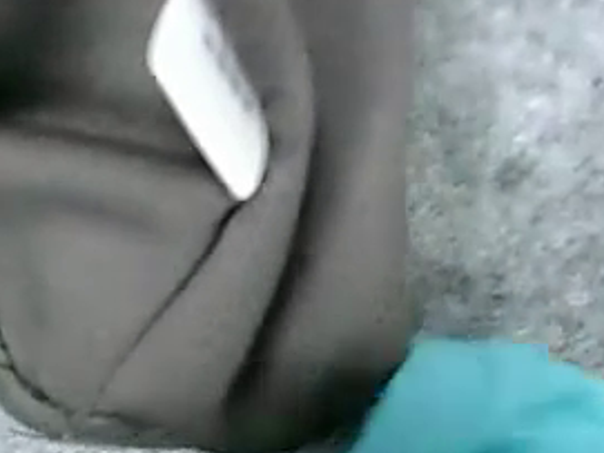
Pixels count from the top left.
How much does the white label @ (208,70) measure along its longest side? approx. 1.8 cm
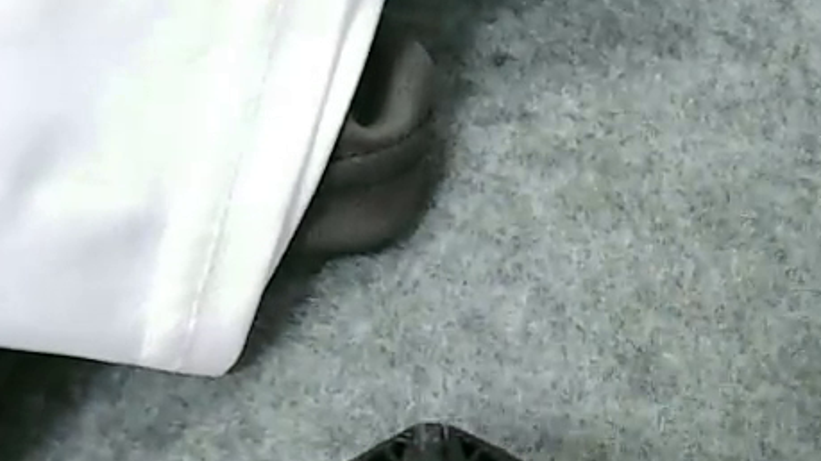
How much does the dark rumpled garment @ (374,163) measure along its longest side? approx. 4.1 cm
